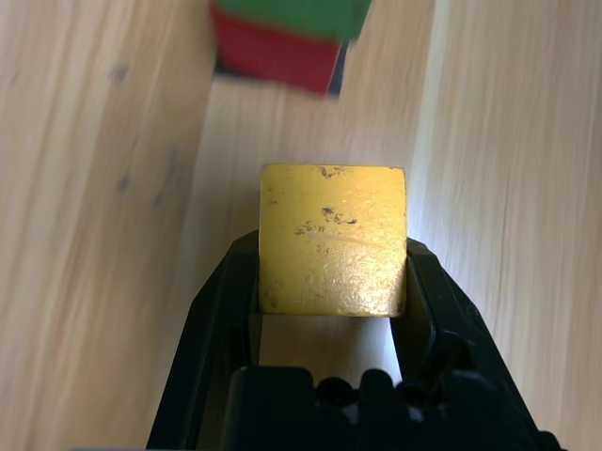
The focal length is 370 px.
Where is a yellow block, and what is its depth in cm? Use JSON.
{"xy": [333, 227], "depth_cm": 9.6}
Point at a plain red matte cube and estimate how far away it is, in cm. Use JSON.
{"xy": [278, 55], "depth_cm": 12.4}
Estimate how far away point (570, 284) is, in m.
0.139
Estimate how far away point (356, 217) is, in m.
0.097
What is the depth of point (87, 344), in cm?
13.3
